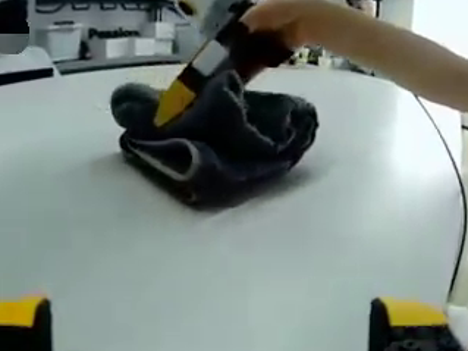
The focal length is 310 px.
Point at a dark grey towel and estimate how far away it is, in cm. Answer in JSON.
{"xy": [239, 138], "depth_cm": 27.2}
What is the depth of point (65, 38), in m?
1.92
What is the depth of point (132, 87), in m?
0.33
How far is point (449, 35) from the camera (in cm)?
399.9
